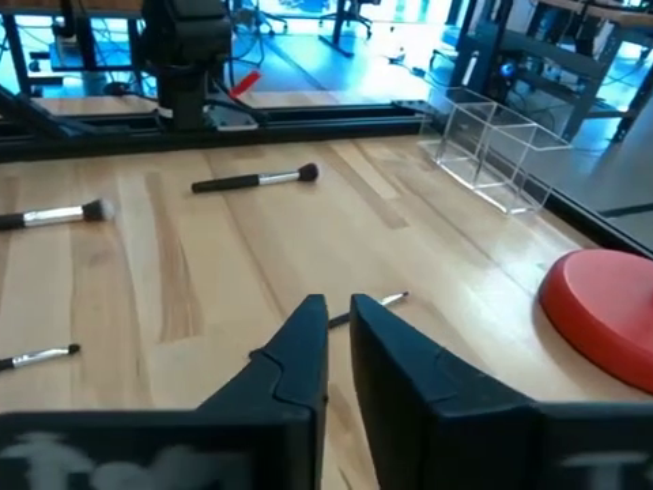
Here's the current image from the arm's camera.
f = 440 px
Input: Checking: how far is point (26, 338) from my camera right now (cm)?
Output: 27.3 cm
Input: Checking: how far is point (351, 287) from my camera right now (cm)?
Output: 36.0 cm
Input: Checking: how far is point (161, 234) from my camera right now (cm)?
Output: 37.7 cm
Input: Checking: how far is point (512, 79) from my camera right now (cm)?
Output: 318.9 cm
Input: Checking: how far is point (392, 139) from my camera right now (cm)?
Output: 62.0 cm
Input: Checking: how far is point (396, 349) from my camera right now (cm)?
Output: 7.6 cm
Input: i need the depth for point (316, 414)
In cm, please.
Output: 6.2 cm
